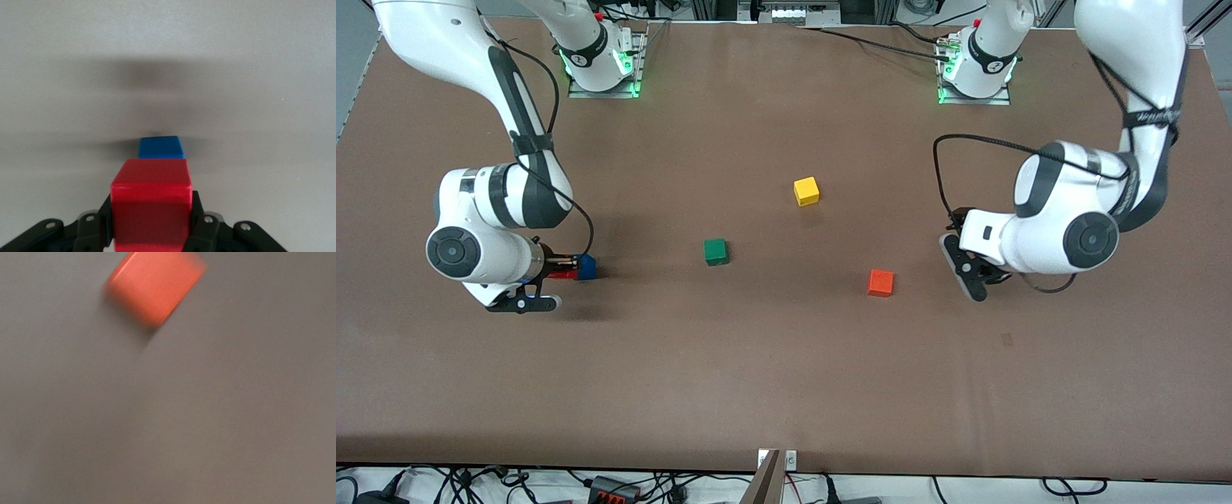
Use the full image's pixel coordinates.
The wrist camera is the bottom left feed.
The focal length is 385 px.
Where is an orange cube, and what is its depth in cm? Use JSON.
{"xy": [157, 273], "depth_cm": 27.2}
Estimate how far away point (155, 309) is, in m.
0.28
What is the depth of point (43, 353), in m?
0.31
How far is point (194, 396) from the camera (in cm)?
35.1
